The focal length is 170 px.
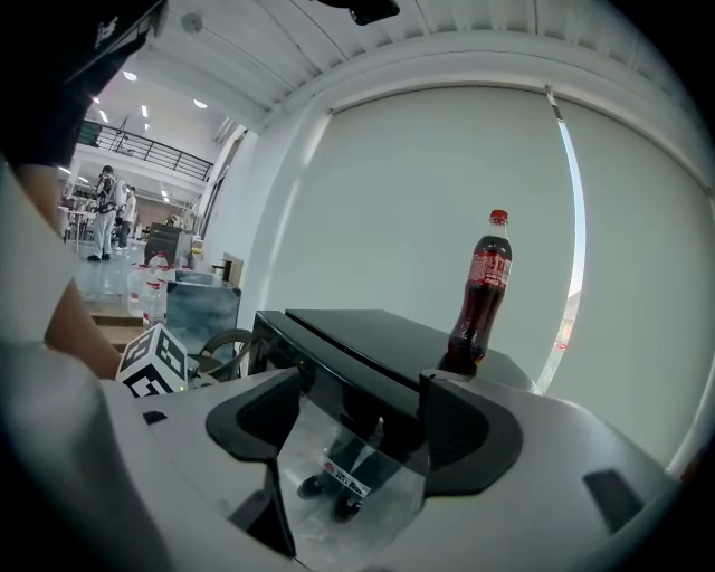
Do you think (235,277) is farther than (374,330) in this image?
Yes

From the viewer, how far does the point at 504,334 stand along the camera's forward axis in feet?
1.61

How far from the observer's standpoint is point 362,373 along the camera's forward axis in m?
0.13

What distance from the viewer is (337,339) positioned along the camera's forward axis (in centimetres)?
18.6

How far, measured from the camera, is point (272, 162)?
111.3cm

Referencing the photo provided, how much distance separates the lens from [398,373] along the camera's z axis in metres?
0.15

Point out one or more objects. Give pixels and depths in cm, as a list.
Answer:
- bottle (479, 296): 20.0 cm

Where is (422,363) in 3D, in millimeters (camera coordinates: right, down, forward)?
(56, 66, 136)

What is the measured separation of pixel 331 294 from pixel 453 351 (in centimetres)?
74.6

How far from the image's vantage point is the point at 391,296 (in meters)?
0.73

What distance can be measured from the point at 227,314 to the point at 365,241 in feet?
3.51

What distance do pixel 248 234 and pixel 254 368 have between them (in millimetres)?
1307

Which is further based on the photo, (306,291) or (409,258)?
(306,291)

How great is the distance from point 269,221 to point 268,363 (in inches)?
48.32

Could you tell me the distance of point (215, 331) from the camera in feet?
3.12

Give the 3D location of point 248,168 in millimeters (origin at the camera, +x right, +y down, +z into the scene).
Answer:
(-1238, -1355, 1450)

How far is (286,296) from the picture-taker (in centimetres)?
110.2

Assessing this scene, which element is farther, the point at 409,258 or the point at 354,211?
the point at 354,211
